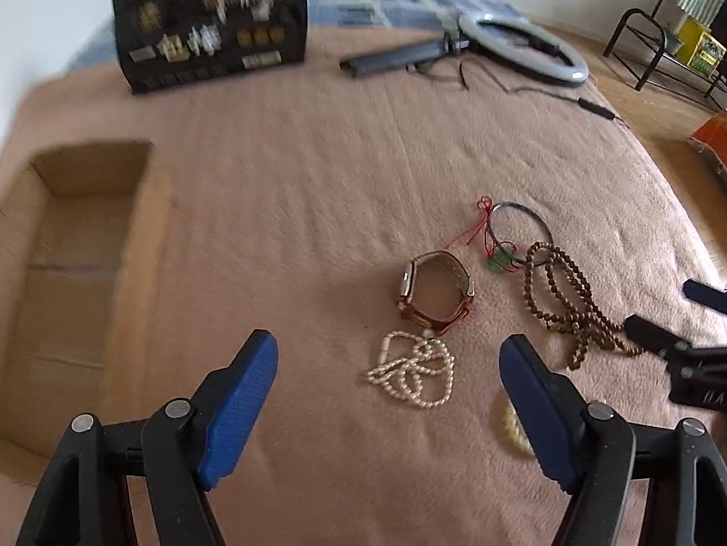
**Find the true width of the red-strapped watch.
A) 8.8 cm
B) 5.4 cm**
B

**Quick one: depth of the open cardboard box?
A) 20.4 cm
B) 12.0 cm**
A

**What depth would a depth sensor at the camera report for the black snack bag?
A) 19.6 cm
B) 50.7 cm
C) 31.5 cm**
C

